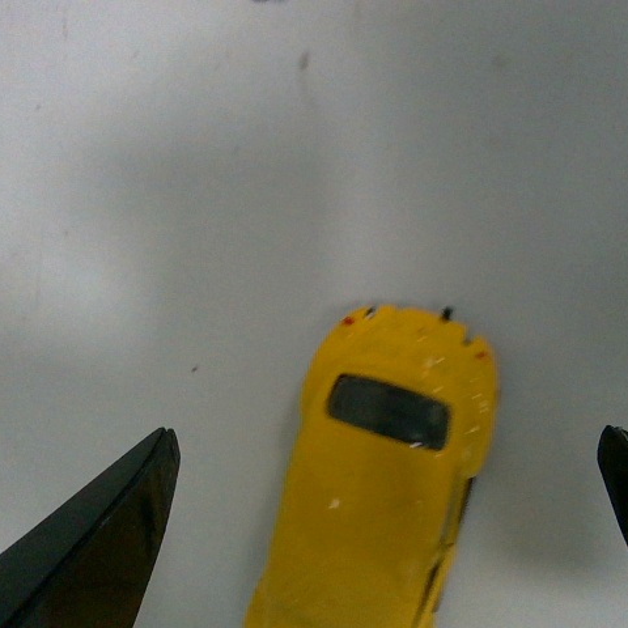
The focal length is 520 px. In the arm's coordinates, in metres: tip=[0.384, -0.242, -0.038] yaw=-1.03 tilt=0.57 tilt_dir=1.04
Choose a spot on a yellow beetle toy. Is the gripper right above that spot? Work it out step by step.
Yellow beetle toy: pixel (382, 503)
Where the gripper would land: (379, 430)
Offset right in the picture ≈ 0.001 m
Offset up in the picture ≈ -0.014 m
Picture right, in the arm's axes = (cos(yaw), sin(yaw)) = (cos(-1.03), sin(-1.03)) = (0.515, -0.857)
Picture up, in the arm's axes = (-sin(yaw), cos(yaw)) = (0.857, 0.515)
Move = offset right * picture right + offset up * picture up = 0.001 * (0.515, -0.857) + (-0.014) * (0.857, 0.515) = (-0.011, -0.008) m
New position = tip + move = (0.384, -0.242) + (-0.011, -0.008) = (0.373, -0.250) m
Distance to move = sqrt((-0.011)^2 + (-0.008)^2) = 0.014 m
Lined up (within 0.02 m)? 0.014 < 0.02, so yes
